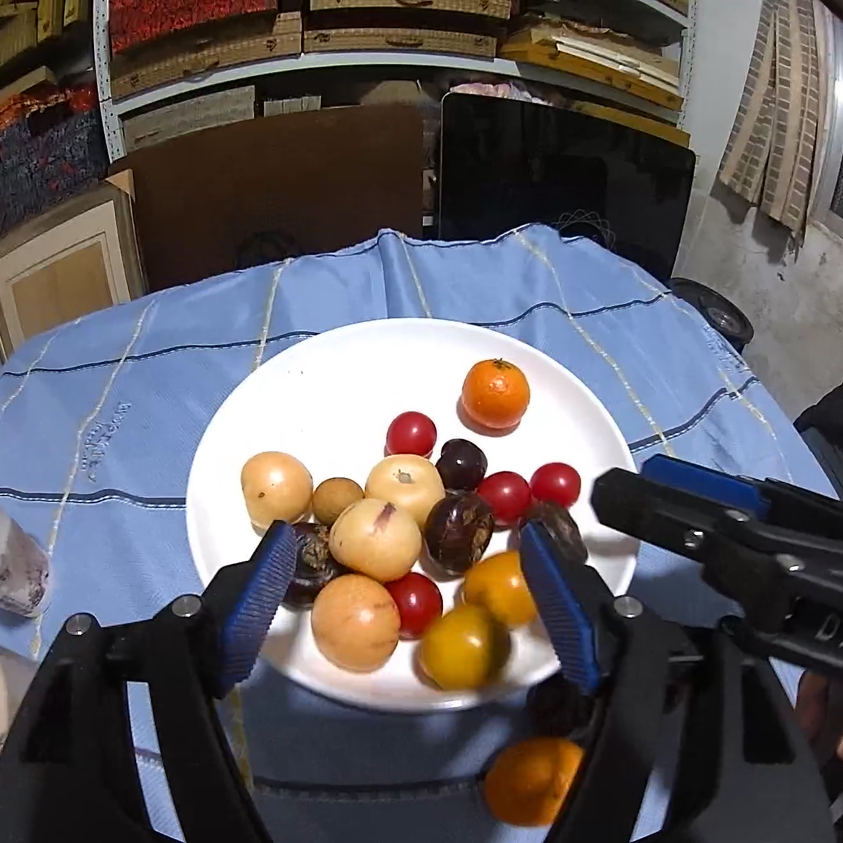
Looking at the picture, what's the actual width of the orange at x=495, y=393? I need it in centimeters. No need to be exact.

about 4 centimeters

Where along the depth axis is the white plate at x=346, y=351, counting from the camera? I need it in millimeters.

about 284 millimeters

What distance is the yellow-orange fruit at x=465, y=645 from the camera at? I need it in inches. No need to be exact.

about 5 inches

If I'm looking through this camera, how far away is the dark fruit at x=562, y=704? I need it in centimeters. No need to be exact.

about 13 centimeters

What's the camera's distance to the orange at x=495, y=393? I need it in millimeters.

about 241 millimeters

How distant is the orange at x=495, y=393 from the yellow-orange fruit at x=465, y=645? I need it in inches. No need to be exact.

about 6 inches

